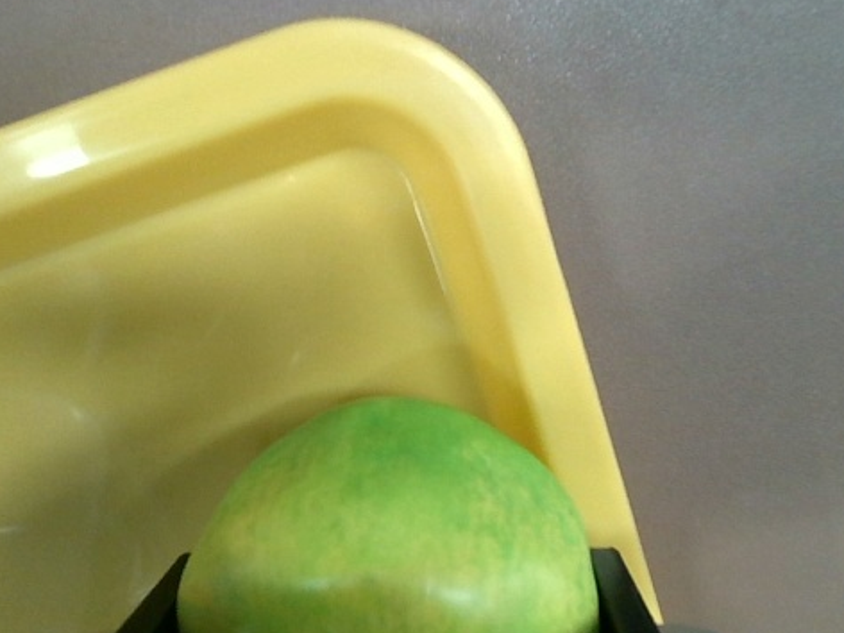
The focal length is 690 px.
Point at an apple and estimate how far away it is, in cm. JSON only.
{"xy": [388, 587], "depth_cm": 10.7}
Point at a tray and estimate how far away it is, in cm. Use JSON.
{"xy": [285, 226], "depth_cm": 15.9}
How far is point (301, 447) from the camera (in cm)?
12.8
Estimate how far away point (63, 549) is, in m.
0.177
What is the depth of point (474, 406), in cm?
17.1
